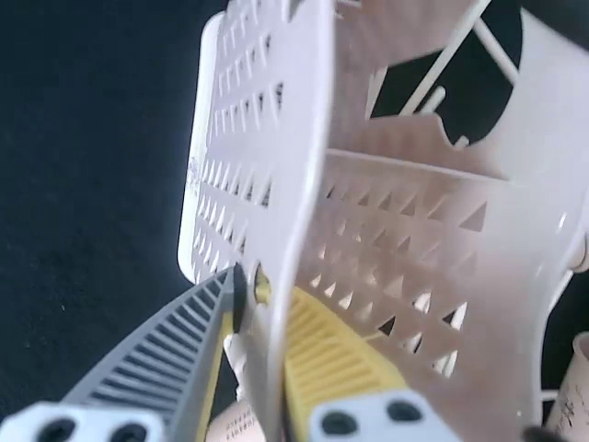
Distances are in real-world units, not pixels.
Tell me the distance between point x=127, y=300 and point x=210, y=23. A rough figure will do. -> About 18 centimeters, straight-line.
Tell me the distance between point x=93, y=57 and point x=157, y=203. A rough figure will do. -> About 10 centimeters, straight-line.
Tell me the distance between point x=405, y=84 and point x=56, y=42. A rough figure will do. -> About 21 centimeters, straight-line.
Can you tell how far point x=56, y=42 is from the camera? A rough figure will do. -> Looks like 26 centimeters.
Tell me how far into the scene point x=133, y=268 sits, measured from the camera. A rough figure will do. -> Point x=133, y=268 sits about 27 centimeters away.
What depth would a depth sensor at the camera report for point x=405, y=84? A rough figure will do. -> It's about 24 centimeters away.
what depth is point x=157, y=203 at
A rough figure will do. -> It's about 26 centimeters away.
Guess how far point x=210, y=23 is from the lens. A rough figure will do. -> Roughly 24 centimeters from the viewpoint.
